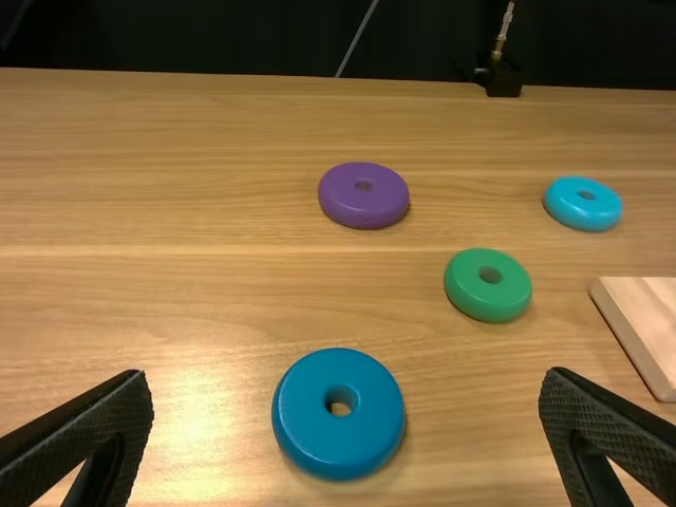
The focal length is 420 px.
<question>I'd like the distance from the camera to the spot at pixel x=520, y=489. Answer in meters.</question>
<answer>0.195 m</answer>
<question>By how much does the camera's distance to the spot at pixel x=406, y=105 exceed its distance to the spot at pixel x=359, y=323 in meters?</question>
<answer>0.257 m</answer>
<question>When you look at this picture and think about how far things are from the camera, which would you say is nearer, the spot at pixel x=605, y=424 or the spot at pixel x=583, y=357?</question>
<answer>the spot at pixel x=605, y=424</answer>
<question>the depth at the spot at pixel x=238, y=263 in meters?</question>
<answer>0.296 m</answer>
<question>what is distance between the spot at pixel x=605, y=424 and the spot at pixel x=38, y=134
Answer in meters.</question>
<answer>0.513 m</answer>
<question>Checking: how far is the spot at pixel x=38, y=134 from my camera right now in meters?</question>
<answer>0.412 m</answer>
